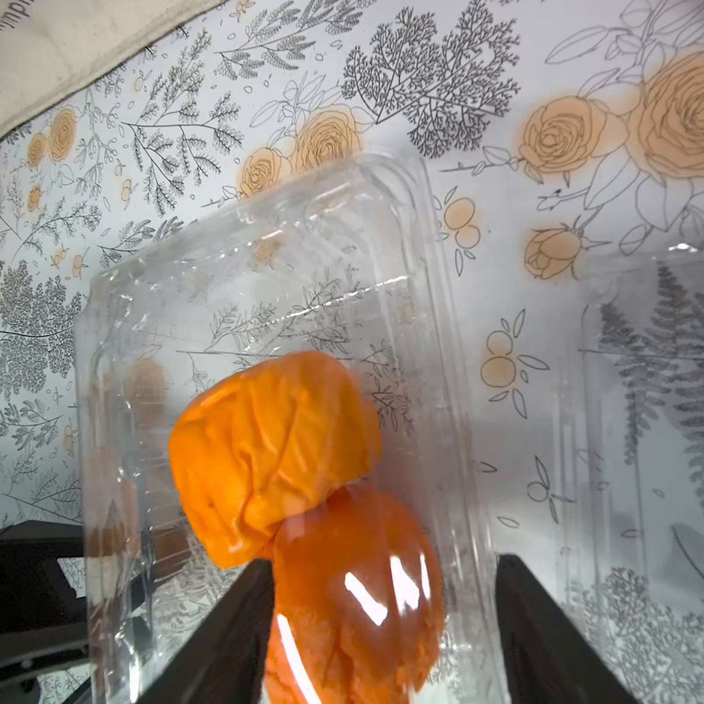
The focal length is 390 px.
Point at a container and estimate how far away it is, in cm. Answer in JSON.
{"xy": [305, 270], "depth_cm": 19.5}
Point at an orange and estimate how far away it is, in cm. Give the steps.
Location: (277, 436)
Endpoints: (224, 380), (310, 509)
Apparent size = sqrt((310 - 224)^2 + (509 - 380)^2) = 155 px
Real size ≈ 5.1 cm
Distance from the camera = focal length * real size / apparent size = 390 * 5.1 / 155 = 12.8 cm
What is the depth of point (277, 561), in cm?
11.8
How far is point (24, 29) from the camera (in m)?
0.275
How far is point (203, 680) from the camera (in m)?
0.061
